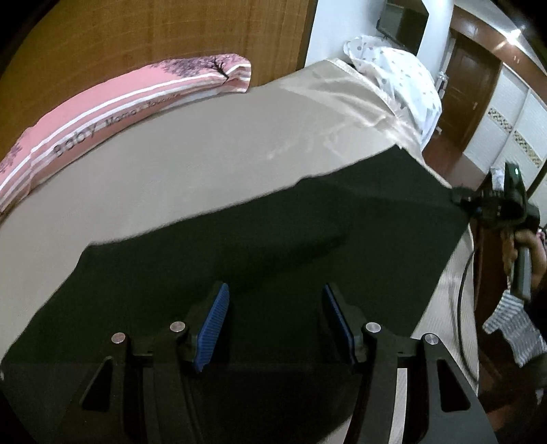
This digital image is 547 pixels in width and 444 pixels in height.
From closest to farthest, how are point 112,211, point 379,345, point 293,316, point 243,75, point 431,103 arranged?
1. point 379,345
2. point 293,316
3. point 112,211
4. point 243,75
5. point 431,103

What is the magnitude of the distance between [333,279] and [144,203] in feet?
0.71

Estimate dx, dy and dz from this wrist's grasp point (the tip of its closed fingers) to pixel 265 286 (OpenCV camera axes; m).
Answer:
(-0.007, 0.010, 0.031)

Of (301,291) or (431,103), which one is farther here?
(431,103)

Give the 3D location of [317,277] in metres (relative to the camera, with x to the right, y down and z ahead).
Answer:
(0.036, 0.040, 0.170)

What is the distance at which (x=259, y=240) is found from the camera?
0.622 feet

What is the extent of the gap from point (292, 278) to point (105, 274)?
0.549 ft

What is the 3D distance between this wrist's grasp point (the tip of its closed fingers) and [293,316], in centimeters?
3.9

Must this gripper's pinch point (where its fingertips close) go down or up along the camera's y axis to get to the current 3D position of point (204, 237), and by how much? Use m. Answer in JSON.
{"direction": "up", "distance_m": 0.028}

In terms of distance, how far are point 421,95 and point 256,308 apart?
3.562 feet

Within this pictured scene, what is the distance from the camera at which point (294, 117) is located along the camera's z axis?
14.77 inches

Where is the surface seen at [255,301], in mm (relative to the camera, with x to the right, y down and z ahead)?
(-14, 54, 154)

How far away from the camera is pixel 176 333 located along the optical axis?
0.07 meters

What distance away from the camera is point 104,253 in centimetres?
15.0

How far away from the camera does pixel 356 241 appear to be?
19.6 cm

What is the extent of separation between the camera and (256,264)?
17.3 centimetres

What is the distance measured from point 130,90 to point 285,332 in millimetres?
465

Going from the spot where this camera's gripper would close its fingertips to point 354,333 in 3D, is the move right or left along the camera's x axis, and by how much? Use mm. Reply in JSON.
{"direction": "right", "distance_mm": 32}

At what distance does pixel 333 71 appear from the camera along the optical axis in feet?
2.16

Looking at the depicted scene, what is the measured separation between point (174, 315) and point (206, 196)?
133 mm

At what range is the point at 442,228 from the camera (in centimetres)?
22.3

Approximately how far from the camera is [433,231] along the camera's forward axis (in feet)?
0.71

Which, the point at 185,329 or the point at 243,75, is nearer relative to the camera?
the point at 185,329

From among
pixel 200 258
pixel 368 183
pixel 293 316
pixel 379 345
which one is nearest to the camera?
pixel 379 345

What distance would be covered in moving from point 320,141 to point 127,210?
1.000 feet

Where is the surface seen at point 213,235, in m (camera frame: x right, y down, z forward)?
(-0.056, 0.004, 0.187)

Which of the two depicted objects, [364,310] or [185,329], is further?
[364,310]
